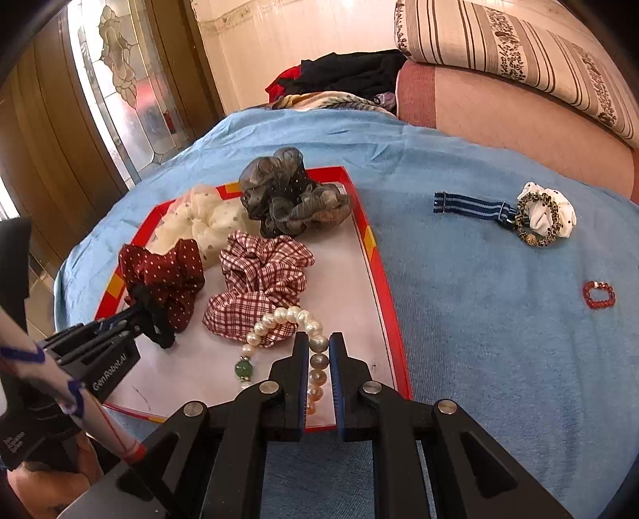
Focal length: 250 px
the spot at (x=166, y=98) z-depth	68.2 centimeters
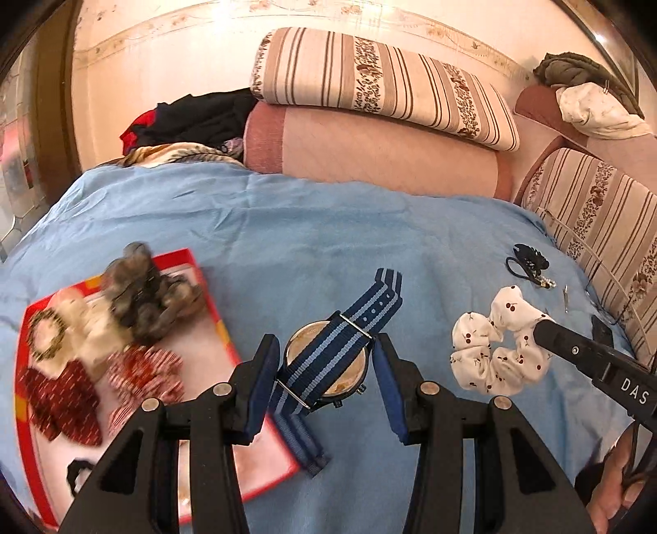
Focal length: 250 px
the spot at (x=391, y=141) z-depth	54.5 centimeters
